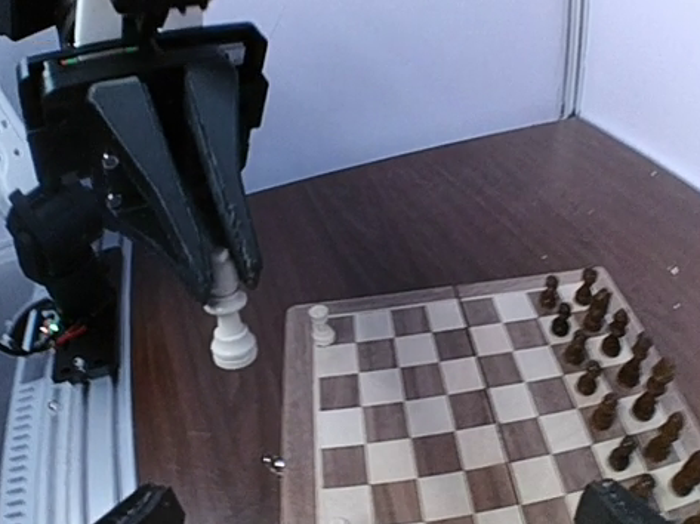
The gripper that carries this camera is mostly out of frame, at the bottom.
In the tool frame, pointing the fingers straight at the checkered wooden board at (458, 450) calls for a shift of 53mm right and 151mm down.
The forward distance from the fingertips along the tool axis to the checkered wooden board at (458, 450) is 163mm.
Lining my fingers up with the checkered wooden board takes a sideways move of 53mm right.
